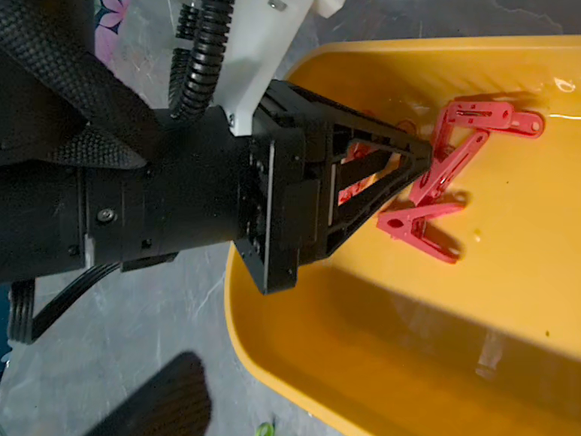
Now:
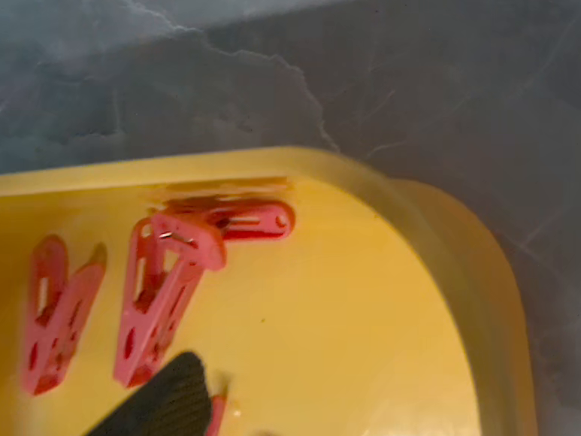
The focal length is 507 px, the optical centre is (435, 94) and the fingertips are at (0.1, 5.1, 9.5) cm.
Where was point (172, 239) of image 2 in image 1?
[461, 122]
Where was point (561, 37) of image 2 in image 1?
out of view
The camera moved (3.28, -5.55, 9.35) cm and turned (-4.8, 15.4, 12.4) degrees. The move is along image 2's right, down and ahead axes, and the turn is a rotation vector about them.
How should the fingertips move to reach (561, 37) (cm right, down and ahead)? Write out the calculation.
Match in image 1: out of view, so can't triangulate
Depth by eye ≈ 15.7 cm
Right of the camera ≈ 3.9 cm
Down from the camera ≈ -1.6 cm
Offset = (right, down, depth) − fingertips = (3.9, -1.6, 15.7) − (0.1, 5.1, 9.5) = (3.8, -6.7, 6.2) cm
Between the fingers? no
